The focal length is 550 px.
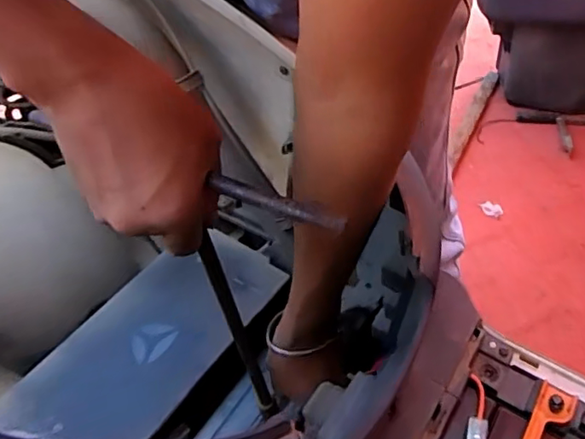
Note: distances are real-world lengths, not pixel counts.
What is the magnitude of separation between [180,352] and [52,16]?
0.393 m

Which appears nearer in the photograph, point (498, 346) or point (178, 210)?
point (178, 210)

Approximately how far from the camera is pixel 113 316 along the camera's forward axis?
2.018 ft

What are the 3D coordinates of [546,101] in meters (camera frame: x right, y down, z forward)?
(0.681, -0.315, 1.352)

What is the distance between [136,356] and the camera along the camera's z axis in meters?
0.582

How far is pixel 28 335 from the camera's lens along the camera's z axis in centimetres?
61.9

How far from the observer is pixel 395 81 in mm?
227

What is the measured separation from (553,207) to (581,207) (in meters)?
0.064

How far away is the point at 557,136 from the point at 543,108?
115 mm

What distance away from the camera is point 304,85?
270mm

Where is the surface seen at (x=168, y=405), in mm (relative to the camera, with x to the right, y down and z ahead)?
(-101, 160, 558)

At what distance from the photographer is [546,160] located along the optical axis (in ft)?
4.113

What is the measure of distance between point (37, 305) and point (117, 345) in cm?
8.1

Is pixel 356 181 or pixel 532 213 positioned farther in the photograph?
pixel 532 213

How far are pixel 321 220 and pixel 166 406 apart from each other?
36.4 centimetres

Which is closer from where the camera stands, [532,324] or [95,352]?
[95,352]

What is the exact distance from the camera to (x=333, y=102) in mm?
255

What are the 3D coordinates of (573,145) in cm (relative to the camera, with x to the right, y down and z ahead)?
(69.2, -17.7, 123.9)

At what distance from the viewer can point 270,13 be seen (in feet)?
1.315

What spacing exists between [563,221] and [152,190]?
3.579 feet

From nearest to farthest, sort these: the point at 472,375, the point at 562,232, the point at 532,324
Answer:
the point at 472,375 < the point at 532,324 < the point at 562,232

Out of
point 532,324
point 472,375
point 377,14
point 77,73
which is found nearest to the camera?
point 377,14

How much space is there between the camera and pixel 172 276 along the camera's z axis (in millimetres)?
635
